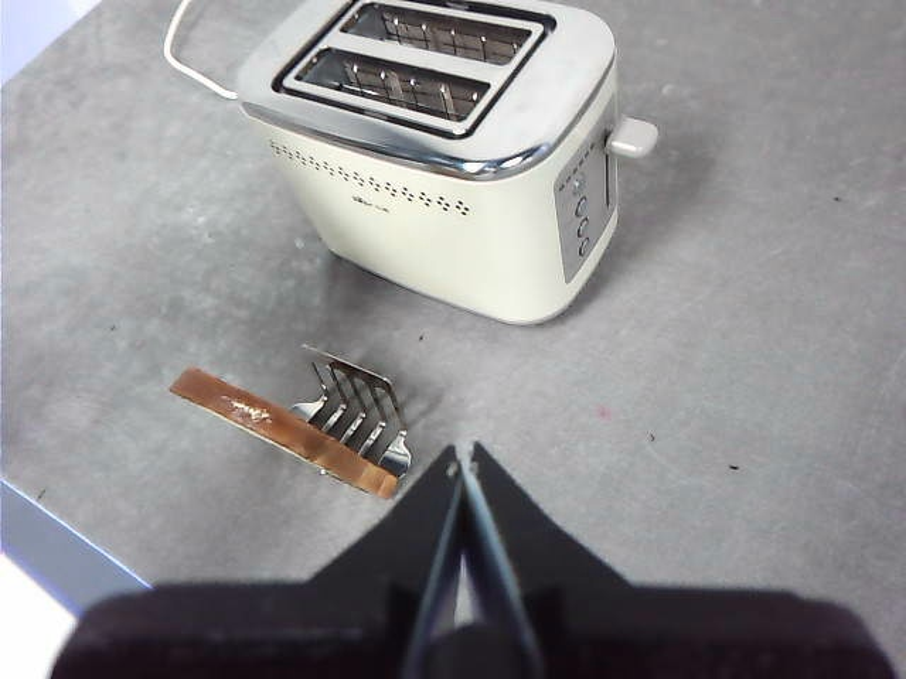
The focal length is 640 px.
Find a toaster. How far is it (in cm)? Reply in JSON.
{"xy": [445, 137], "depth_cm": 36.5}
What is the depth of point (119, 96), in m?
0.783
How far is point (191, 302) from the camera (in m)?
0.584
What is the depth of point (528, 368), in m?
0.481
